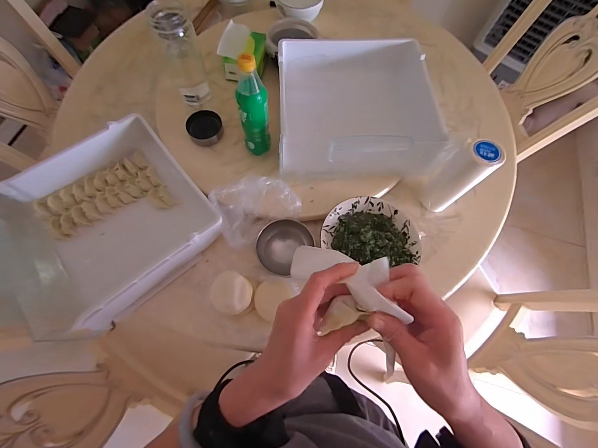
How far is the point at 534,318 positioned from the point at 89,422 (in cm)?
154.6

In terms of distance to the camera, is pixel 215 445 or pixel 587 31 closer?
pixel 215 445

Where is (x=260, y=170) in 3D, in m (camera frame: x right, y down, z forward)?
(-0.096, -0.130, 0.658)

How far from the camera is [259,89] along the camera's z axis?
1.641ft

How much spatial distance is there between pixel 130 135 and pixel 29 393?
1.820ft

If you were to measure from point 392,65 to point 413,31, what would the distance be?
0.352 meters

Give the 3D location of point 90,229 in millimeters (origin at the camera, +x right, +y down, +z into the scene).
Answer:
(-479, 11, 614)

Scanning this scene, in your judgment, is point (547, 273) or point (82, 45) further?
point (82, 45)

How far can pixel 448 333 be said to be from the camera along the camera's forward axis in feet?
0.757

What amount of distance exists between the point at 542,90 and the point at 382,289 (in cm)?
115.2

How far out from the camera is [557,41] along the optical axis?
892 millimetres

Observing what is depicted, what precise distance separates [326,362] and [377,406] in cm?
24.9

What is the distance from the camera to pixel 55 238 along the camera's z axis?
2.045 ft

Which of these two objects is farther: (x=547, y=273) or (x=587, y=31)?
(x=547, y=273)

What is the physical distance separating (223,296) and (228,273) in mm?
44

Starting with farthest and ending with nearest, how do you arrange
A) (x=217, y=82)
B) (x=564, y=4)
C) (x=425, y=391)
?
(x=564, y=4) → (x=217, y=82) → (x=425, y=391)

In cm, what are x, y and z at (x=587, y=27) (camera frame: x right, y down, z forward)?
(84.4, -57.9, 82.0)

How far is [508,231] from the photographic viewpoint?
51.47 inches

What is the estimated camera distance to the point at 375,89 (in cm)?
74.7

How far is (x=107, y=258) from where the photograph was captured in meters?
0.588

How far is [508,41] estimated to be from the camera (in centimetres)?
102.7

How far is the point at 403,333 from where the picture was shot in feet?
0.781

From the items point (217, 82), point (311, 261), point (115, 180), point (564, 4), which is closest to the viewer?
point (311, 261)
